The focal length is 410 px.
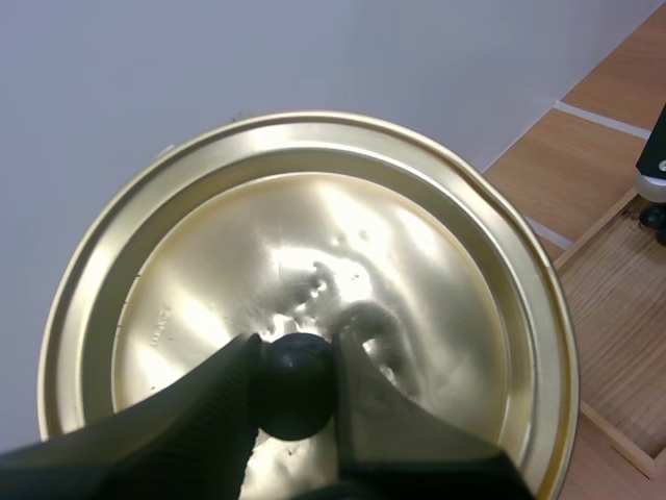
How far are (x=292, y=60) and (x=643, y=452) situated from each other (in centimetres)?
38.4

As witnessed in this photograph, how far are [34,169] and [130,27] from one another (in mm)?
100

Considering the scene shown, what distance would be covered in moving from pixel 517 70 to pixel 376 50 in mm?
207

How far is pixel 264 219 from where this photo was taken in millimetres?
150

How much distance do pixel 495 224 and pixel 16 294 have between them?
0.994ft

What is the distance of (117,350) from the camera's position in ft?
0.479

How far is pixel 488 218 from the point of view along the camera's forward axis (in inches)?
5.29

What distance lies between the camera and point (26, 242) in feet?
0.836

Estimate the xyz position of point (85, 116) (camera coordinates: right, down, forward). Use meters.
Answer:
(-0.150, -0.078, 0.236)

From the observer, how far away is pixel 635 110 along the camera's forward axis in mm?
471

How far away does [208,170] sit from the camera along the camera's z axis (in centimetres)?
14.5

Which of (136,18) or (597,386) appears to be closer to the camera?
(136,18)

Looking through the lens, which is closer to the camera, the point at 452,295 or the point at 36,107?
the point at 452,295

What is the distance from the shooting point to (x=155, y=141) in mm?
266

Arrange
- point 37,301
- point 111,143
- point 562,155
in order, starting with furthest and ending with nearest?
point 562,155 > point 37,301 > point 111,143

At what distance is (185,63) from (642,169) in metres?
0.287

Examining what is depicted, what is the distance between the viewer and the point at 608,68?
0.518 meters

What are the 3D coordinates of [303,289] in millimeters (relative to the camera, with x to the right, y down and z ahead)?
(-13, 14, 146)

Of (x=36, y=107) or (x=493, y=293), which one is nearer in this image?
(x=493, y=293)

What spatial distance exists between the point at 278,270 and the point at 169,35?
18.0 centimetres

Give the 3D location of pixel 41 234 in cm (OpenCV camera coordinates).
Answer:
(-19.2, -0.9, 25.7)

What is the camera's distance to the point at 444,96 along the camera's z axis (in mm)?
400

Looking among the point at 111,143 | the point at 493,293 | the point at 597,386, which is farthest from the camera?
the point at 597,386
